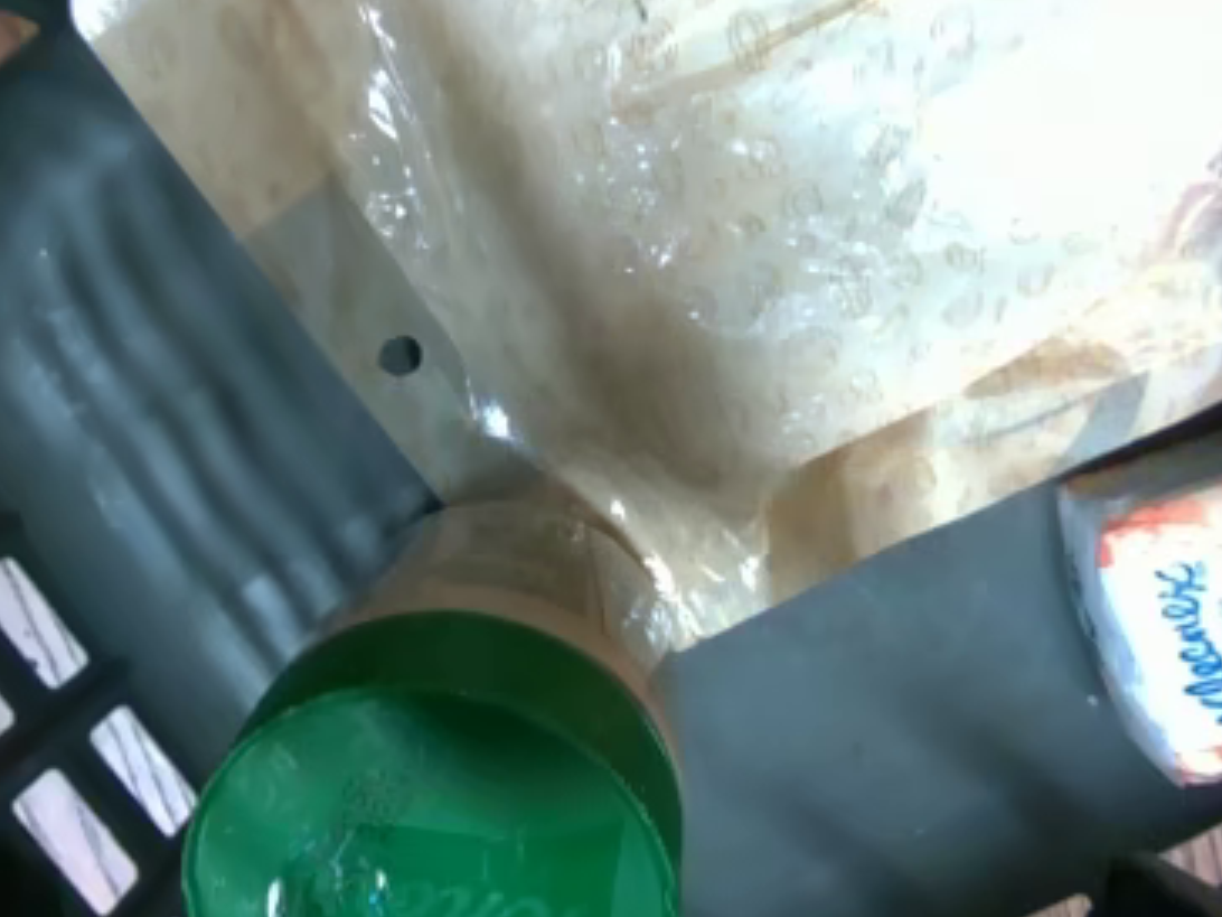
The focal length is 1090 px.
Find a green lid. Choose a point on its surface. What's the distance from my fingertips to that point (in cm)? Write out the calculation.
Where the fingertips would meet: at (552, 904), depth ~ 9.5 cm
Green lid: at (434, 827), depth ~ 13.9 cm
Forward = object depth - fingertip depth = 13.9 - 9.5 = 4.4 cm
Right of the fingertips ~ -1.5 cm
Down from the fingertips ~ 0.6 cm
Distance = sqrt(forward**2 + right**2 + down**2) = sqrt(4.4**2 + (-1.5)**2 + 0.6**2) = 4.7 cm
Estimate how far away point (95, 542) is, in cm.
21.8
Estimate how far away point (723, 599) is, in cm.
20.4
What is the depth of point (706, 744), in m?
0.224
